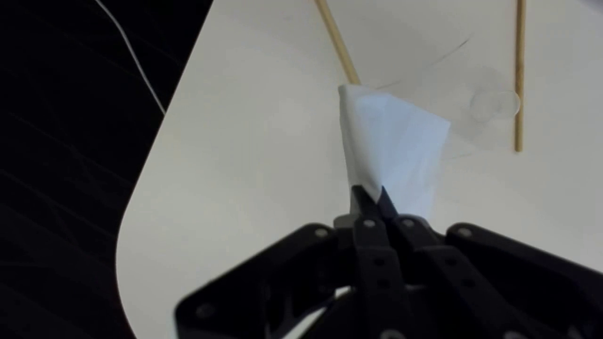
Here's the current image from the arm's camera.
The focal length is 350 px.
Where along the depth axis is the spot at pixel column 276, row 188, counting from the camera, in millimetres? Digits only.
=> 309
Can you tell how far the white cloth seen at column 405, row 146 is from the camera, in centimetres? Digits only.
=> 17.0
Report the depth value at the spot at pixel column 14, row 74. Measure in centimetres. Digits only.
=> 108.3
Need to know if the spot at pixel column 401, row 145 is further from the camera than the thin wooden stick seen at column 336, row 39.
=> no
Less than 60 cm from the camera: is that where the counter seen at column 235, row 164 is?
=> yes
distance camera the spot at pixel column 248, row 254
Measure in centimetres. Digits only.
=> 32.2
